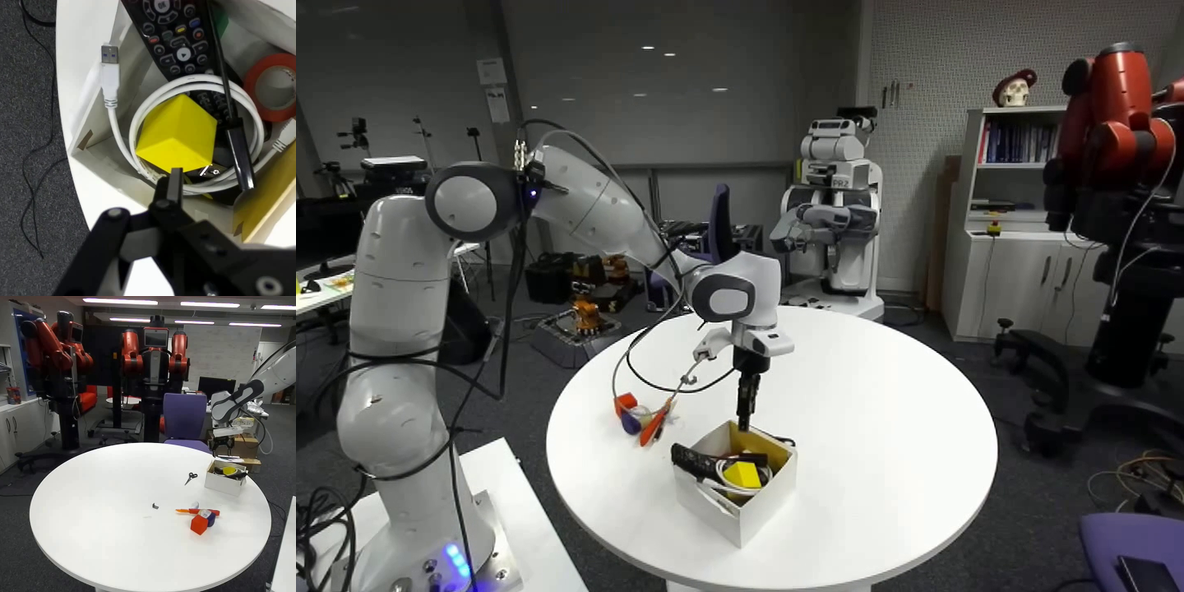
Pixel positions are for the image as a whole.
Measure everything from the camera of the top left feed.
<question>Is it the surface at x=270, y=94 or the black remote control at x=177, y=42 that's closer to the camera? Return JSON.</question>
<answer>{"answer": "black remote control at x=177, y=42"}</answer>
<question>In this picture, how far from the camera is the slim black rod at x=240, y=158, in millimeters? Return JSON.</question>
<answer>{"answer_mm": 235}</answer>
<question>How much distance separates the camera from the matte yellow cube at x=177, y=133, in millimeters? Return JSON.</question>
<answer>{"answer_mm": 222}</answer>
